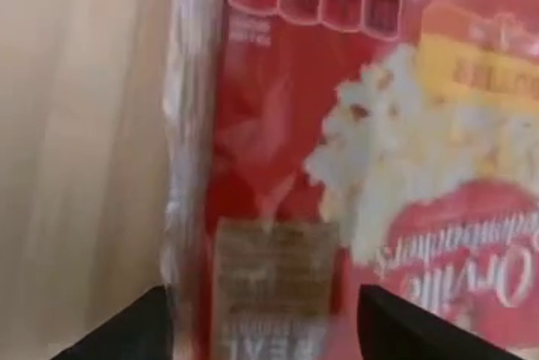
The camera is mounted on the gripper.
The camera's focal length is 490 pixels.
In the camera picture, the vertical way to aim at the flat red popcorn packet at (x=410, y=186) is up.
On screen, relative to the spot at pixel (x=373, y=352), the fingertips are higher.
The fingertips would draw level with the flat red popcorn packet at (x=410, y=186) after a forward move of 1 in.
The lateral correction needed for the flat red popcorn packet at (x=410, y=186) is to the right.
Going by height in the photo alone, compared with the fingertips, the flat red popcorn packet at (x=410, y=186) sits higher.
